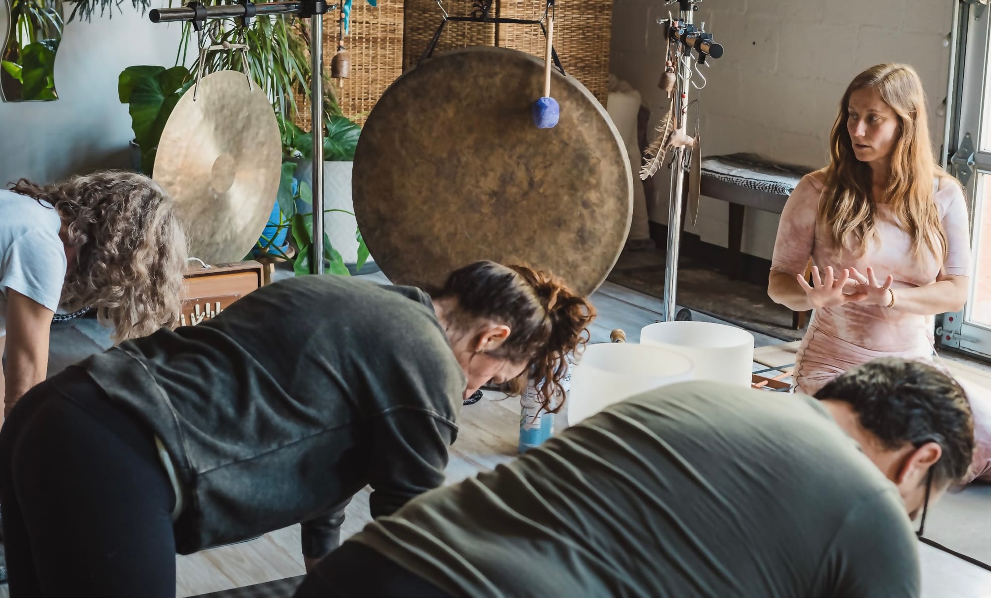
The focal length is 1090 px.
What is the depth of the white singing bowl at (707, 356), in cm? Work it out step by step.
Edge pixels: (640, 341), (753, 359)
Physical size ≈ 23.6 cm
Size in pixels = √((753 - 640)² + (359 - 341)²) = 114 px
Distance from the camera = focal length · physical size / size in pixels = 1090 · 23.6 / 114 = 225.6 cm
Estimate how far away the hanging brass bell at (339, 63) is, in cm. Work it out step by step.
Edge pixels: (341, 48), (341, 79)
Physical size ≈ 7.6 cm
Size in pixels = 79 - 48 = 31 px
Distance from the camera = focal length · physical size / size in pixels = 1090 · 7.6 / 31 = 267.2 cm
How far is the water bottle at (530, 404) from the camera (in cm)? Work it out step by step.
Edge pixels: (567, 355), (534, 447)
Physical size ≈ 22.3 cm
Size in pixels = √((567 - 534)² + (447 - 355)²) = 98 px
Distance from the camera = focal length · physical size / size in pixels = 1090 · 22.3 / 98 = 248.0 cm
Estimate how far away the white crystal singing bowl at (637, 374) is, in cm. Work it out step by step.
Edge pixels: (567, 410), (692, 362)
Physical size ≈ 26.4 cm
Size in pixels = √((692 - 567)² + (410 - 362)²) = 134 px
Distance from the camera = focal length · physical size / size in pixels = 1090 · 26.4 / 134 = 214.7 cm
